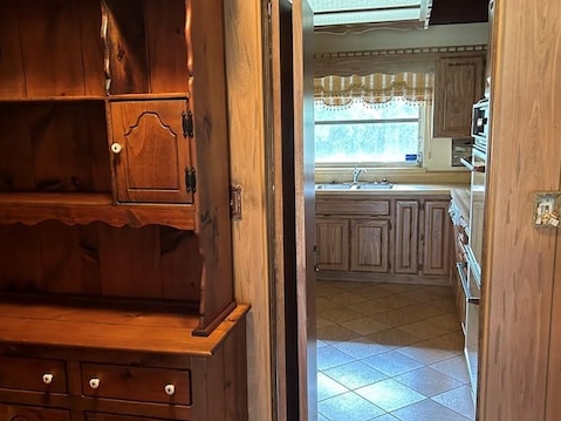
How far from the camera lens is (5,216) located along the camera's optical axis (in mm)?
2004

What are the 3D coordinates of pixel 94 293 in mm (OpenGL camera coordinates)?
(-814, -364, -2338)

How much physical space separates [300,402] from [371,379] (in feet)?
3.69

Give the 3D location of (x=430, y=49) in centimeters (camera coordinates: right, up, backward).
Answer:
(140, 150, -513)

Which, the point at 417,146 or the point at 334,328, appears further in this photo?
the point at 417,146

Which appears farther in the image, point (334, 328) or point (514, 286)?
point (334, 328)

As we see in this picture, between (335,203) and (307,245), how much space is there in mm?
2872

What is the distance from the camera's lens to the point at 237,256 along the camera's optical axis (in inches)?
85.5

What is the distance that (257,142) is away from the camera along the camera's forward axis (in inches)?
82.7

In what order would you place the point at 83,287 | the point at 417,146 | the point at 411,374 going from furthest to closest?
1. the point at 417,146
2. the point at 411,374
3. the point at 83,287

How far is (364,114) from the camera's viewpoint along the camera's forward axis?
18.2 ft

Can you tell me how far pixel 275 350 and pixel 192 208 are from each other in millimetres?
761

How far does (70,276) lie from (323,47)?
3842 mm

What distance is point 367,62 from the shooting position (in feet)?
17.4

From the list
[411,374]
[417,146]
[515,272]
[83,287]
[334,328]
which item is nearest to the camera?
[515,272]

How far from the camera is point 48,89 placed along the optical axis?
86.4 inches

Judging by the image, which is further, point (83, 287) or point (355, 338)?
point (355, 338)

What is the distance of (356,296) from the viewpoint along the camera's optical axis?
487 centimetres

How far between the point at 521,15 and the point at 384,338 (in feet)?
8.56

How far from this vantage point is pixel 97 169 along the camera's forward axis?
7.32 ft

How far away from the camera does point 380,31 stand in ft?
17.2

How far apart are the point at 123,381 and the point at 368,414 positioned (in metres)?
1.56

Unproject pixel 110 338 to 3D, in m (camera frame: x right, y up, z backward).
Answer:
(-0.61, -0.46, -1.91)
